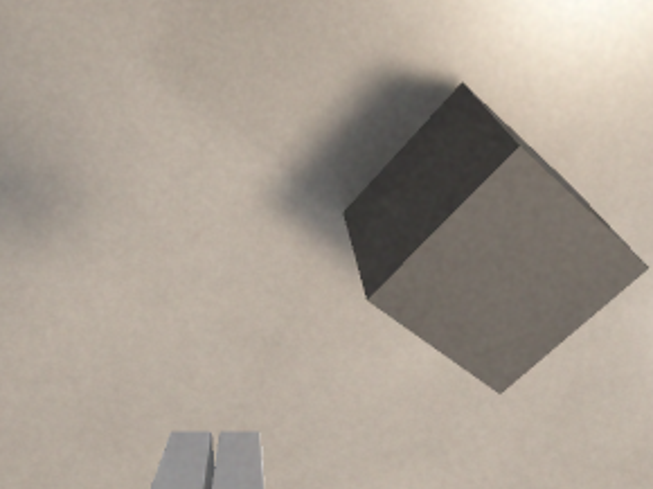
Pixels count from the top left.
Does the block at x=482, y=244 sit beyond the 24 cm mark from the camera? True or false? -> False
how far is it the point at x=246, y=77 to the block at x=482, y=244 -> 5.5 cm
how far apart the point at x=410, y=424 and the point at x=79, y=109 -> 11.0 cm
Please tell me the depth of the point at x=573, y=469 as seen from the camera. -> 20.1 cm
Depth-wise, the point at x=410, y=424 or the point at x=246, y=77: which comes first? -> The point at x=246, y=77
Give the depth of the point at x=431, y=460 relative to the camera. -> 19.4 cm
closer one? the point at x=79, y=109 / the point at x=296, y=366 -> The point at x=79, y=109
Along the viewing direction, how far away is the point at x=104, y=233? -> 15.3 cm
